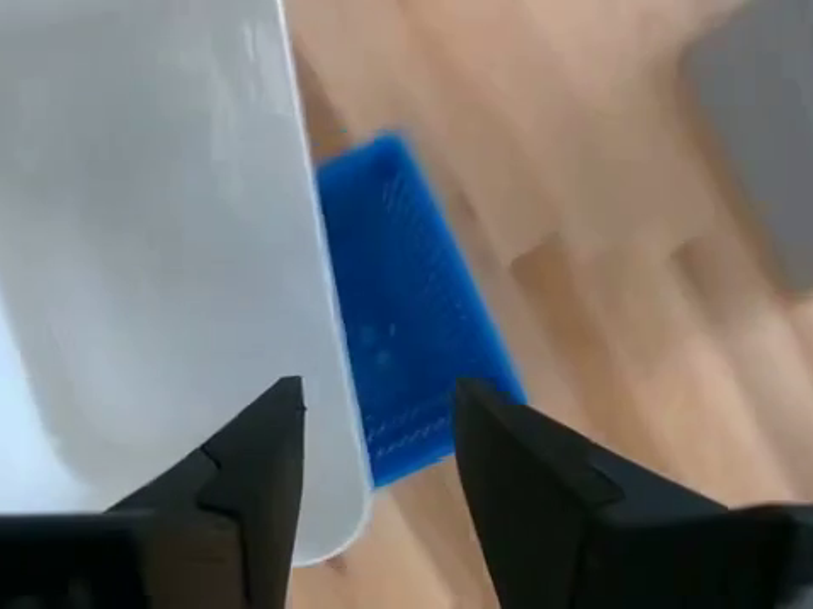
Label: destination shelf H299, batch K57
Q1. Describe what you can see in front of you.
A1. A large, pale white or grey tray-like object fills the left side of the view and partly covers a blue basket. Part of a grey object with a rounded corner shows at the upper right, and two dark gripper fingers reach in from the bottom.

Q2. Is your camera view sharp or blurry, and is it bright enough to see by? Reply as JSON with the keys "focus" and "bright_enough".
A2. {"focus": "blurry", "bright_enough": true}

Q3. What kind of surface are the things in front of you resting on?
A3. A light brown wooden surface

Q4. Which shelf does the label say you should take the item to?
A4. The label says to take it to shelf H299.

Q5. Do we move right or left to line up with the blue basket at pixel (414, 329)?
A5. right

